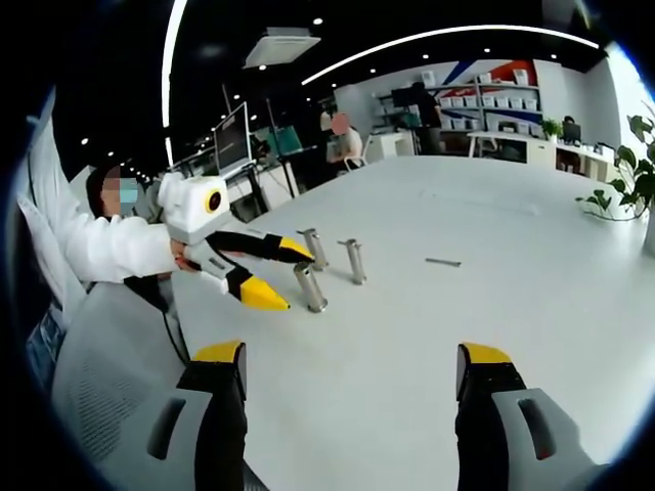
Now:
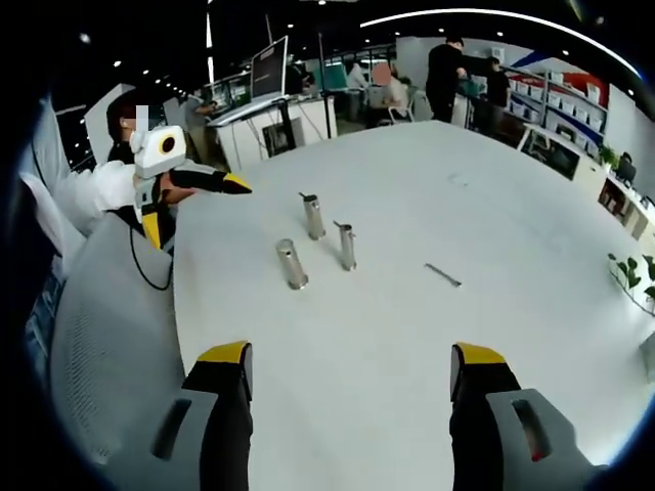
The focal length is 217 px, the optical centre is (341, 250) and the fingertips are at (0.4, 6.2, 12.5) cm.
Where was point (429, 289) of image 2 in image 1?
[435, 275]
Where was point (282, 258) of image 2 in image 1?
[302, 280]
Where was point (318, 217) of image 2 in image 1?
[320, 249]
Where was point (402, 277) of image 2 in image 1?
[409, 274]
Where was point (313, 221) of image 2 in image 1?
[316, 254]
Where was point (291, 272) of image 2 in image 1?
[311, 296]
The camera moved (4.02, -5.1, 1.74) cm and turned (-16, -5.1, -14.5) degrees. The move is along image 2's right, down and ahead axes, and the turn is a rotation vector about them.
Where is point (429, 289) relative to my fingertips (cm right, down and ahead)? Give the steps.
In image 1: (435, 275)
Lens distortion: small
With the camera's turn undone = (435, 275) rotated by (16, 5.1, 14.5) degrees = (456, 241)
Disparity in y = 241 − 289 = -48 px
Pixels from centre = 241 − 250 = -9 px
Depth = (focal length × move down − pixels from centre × move ahead) ÷ disparity = (217 × (-5.1) − (-9) × 1.74) ÷ (-48) = (-1106.7 − (-15.66)) ÷ (-48) = -1091.04 ÷ (-48) = 22.7 cm
Right of the camera ≈ 9.9 cm
Down from the camera ≈ 4.4 cm
From the fingertips = (right, down, depth) − fingertips = (9.9, 4.4, 22.7) − (0.4, 6.2, 12.5) = (9.5, -1.8, 10.2) cm
Is that point where the fingertips would close? no
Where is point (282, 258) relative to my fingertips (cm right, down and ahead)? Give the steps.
In image 1: (302, 280)
Lens distortion: small
With the camera's turn undone = (302, 280) rotated by (16, 5.1, 14.5) degrees = (323, 211)
Disparity in y = 211 − 258 = -47 px
Pixels from centre = 211 − 250 = -39 px
Depth = (focal length × move down − pixels from centre × move ahead) ÷ disparity = (217 × (-5.1) − (-39) × 1.74) ÷ (-47) = (-1106.7 − (-67.86)) ÷ (-47) = -1038.84 ÷ (-47) = 22.1 cm
Right of the camera = (x − centre x) × depth ÷ focal length = (282 − 341) × 22.1 ÷ 217 = -6.0 cm
Down from the camera = (y − centre y) × depth ÷ focal length = (258 − 250) × 22.1 ÷ 217 = 0.8 cm
From the fingertips = (right, down, depth) − fingertips = (-6.0, 0.8, 22.1) − (0.4, 6.2, 12.5) = (-6.4, -5.4, 9.6) cm
Is that point where the fingertips would close? no
